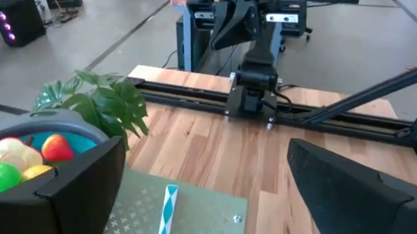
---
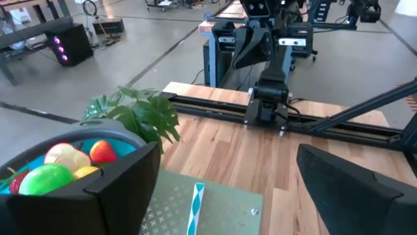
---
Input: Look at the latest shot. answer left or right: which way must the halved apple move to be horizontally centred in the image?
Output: right
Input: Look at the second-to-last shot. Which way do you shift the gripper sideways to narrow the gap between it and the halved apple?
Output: left
